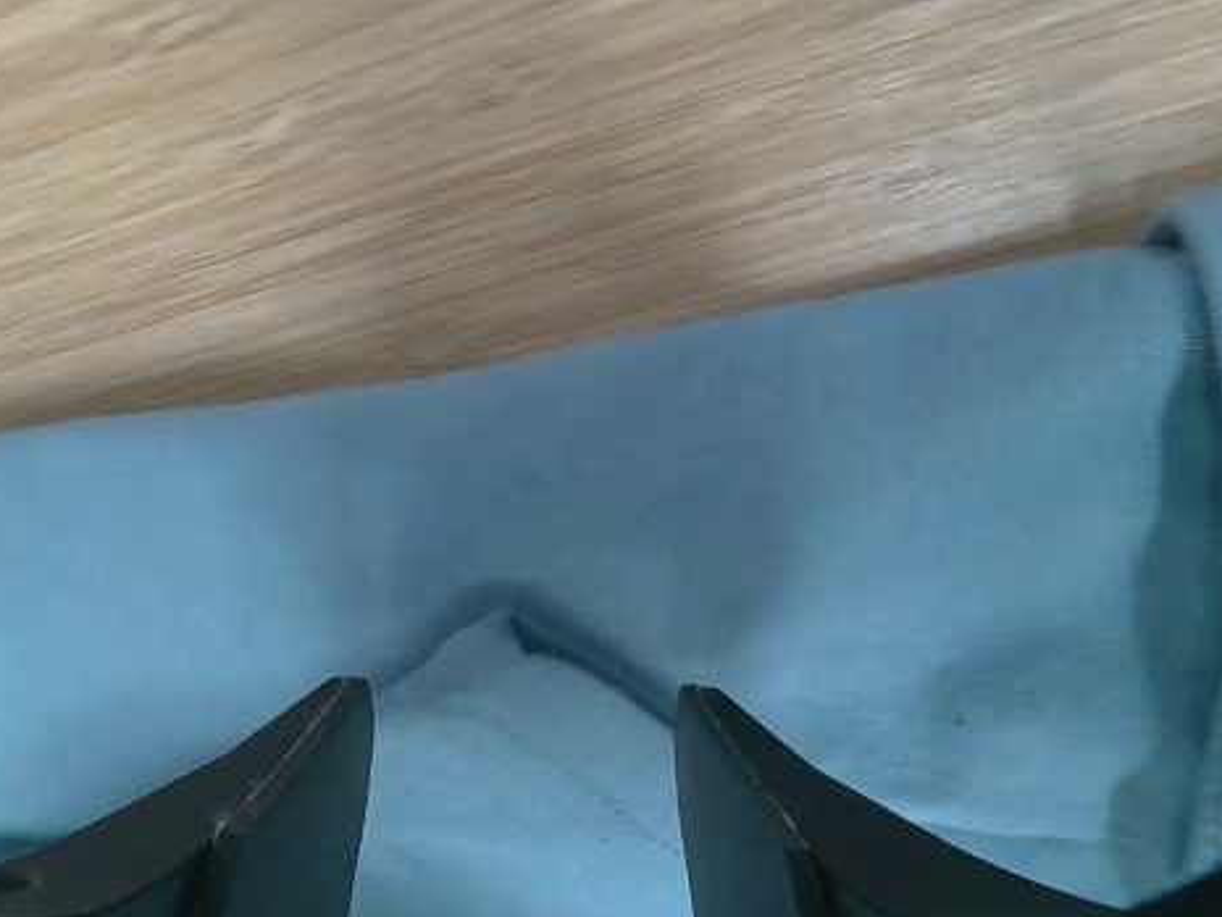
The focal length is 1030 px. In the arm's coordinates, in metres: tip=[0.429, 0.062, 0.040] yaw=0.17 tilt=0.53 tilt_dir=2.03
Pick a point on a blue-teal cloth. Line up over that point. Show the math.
Blue-teal cloth: at (1013, 534)
Spot straight below the gripper: (528, 676)
Error right in the image ~ 0.065 m
Error up in the image ~ 0.028 m
Image right, in the arm's axes = (cos(yaw), sin(yaw)) = (cos(0.17), sin(0.17)) = (0.986, 0.169)
Image up, in the arm's axes = (-sin(yaw), cos(yaw)) = (-0.169, 0.986)
Move = error right * image right + error up * image up = 0.065 * (0.986, 0.169) + 0.028 * (-0.169, 0.986) = (0.059, 0.039) m
New position = tip + move = (0.429, 0.062) + (0.059, 0.039) = (0.488, 0.101) m
Length of the move = sqrt(0.059**2 + 0.039**2) = 0.071 m
Lined up before the move (within 0.02 m)? 0.071 >= 0.02, so no
